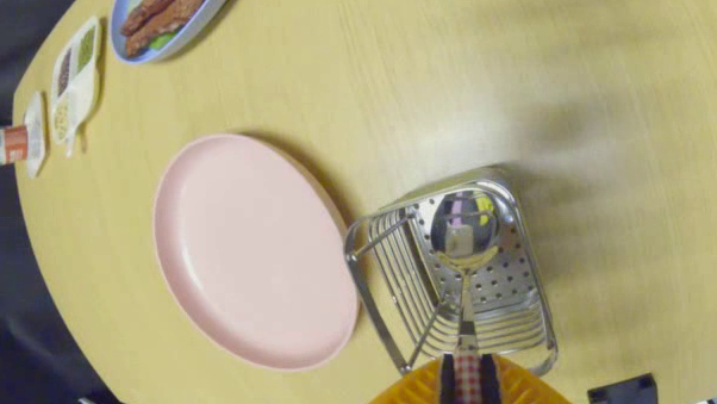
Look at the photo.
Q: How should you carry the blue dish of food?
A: Keep it level so nothing spills
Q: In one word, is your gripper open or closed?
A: Closed
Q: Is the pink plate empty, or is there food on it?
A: It's empty
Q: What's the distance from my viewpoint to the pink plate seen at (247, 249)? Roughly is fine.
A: approximately 306 millimeters
